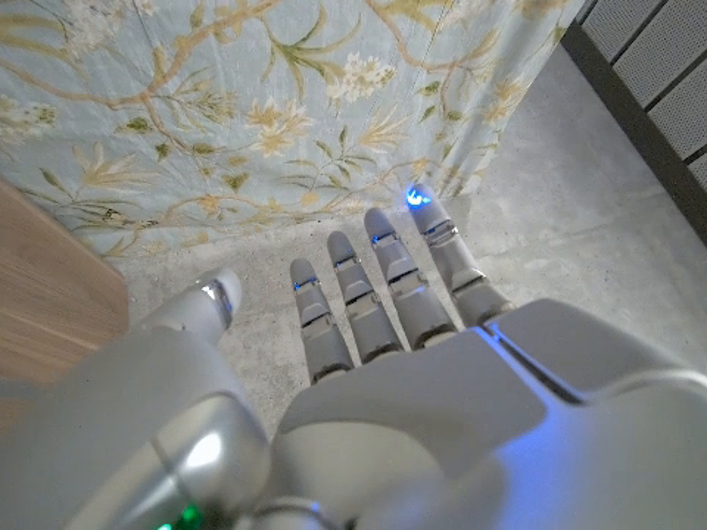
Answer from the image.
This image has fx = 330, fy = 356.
Operator: In the actual world, pixel (239, 108) is how far from the floral curtain at (233, 103)?
Robot: 1.0 cm
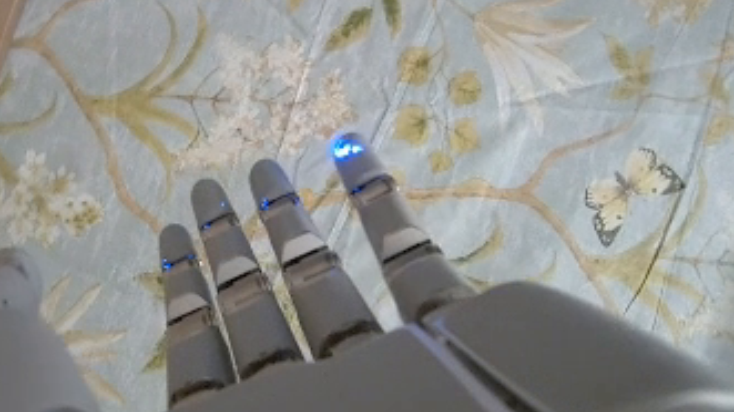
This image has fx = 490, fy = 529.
Operator: In the actual world, the floral curtain at (597, 36) is how far from pixel (730, 368)?
A: 27.2 cm
B: 18.5 cm
Robot: A
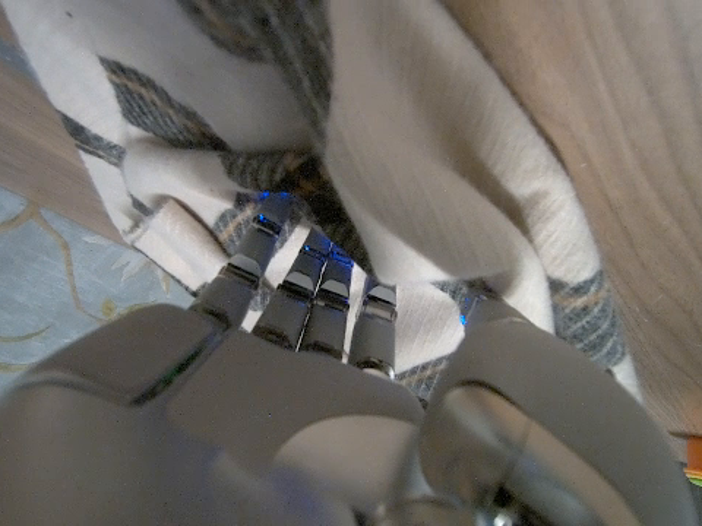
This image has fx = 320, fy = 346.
Operator: In the actual world, pixel (691, 187) is how far from pixel (660, 136)?
A: 2.9 cm
B: 8.3 cm
C: 5.9 cm
D: 4.1 cm
Robot: A
